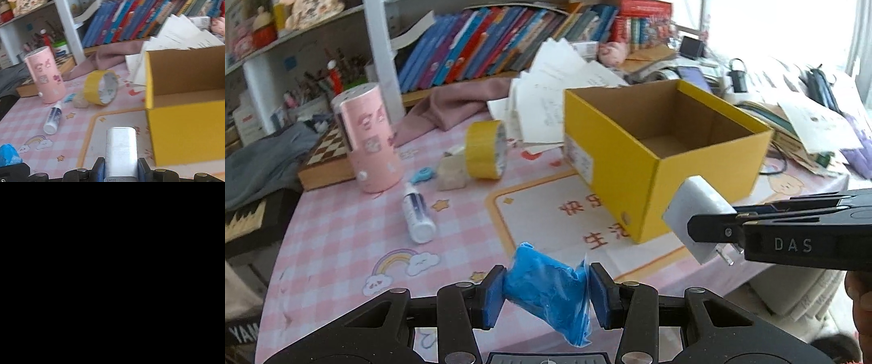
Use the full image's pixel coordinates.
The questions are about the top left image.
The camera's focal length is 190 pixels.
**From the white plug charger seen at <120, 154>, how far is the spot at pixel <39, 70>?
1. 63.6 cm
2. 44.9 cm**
2

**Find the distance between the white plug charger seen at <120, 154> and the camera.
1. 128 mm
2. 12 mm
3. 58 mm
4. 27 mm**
1

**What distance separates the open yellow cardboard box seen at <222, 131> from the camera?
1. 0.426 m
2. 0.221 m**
2

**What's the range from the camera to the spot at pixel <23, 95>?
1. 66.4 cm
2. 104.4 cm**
1

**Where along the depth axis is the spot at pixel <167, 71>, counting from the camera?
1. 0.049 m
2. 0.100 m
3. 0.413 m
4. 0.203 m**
3

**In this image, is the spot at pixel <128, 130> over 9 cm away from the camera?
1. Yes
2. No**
1

